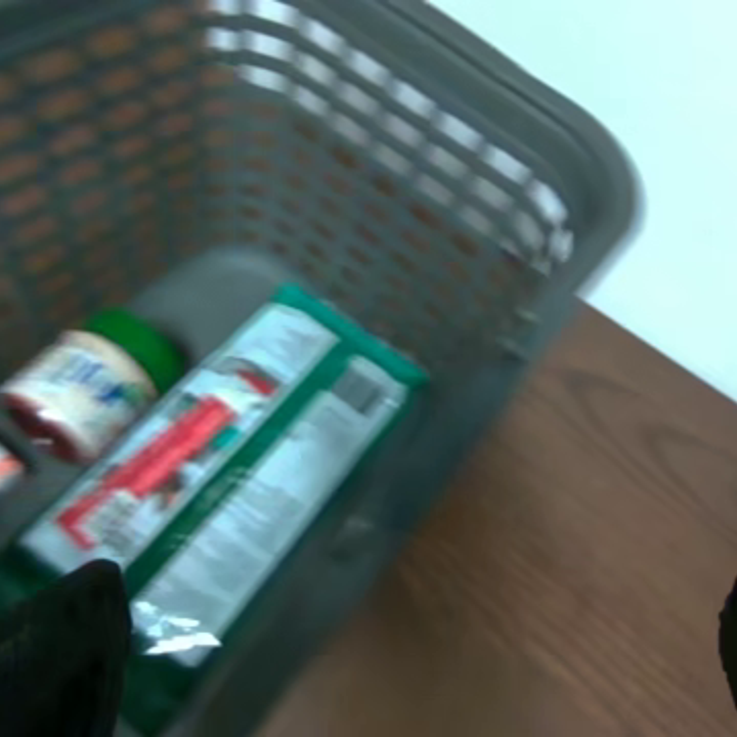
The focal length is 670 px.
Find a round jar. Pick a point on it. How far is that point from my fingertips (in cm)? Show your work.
Where the fingertips would meet: pixel (428, 604), depth: about 9.5 cm
Round jar: pixel (95, 379), depth: about 39.7 cm
Forward = object depth - fingertip depth = 39.7 - 9.5 = 30.2 cm
Right of the fingertips: about -20.3 cm
Down from the fingertips: about -2.7 cm
Total distance = sqrt(forward^2 + right^2 + down^2) = sqrt(30.2^2 + (-20.3)^2 + (-2.7)^2) = 36.5 cm
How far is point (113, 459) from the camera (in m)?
0.429
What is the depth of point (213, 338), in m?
0.508
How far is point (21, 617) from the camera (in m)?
0.074
